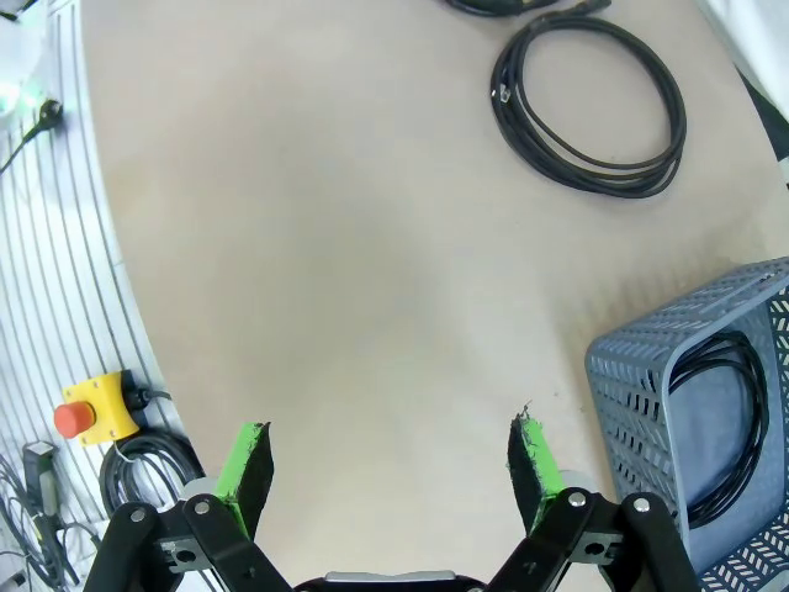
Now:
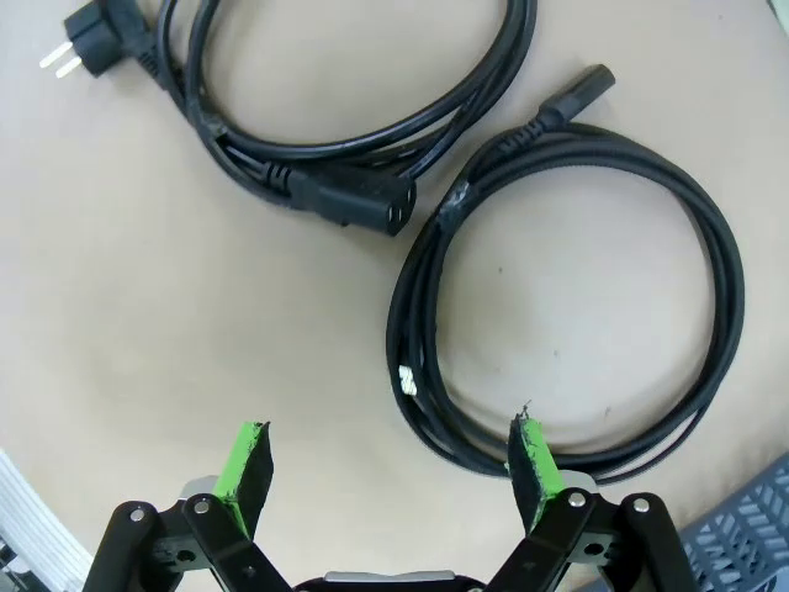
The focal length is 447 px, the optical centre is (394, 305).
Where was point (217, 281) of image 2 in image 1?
[399, 32]
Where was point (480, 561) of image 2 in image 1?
[524, 268]
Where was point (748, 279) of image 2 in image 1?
[689, 118]
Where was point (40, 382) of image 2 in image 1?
[203, 78]
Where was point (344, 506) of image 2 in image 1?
[434, 185]
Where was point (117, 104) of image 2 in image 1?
out of view
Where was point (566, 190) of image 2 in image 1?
[586, 43]
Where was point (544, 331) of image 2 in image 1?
[574, 99]
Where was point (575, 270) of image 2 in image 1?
[590, 76]
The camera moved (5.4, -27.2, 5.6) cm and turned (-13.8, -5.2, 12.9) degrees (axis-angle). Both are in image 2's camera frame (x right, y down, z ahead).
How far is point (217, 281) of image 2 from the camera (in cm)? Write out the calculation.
In image 1: (399, 32)
Lens distortion: too large to triangulate
Depth ≈ 19.4 cm
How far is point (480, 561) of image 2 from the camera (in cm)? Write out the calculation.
In image 1: (524, 268)
Lens distortion: too large to triangulate
Depth ≈ 22.9 cm
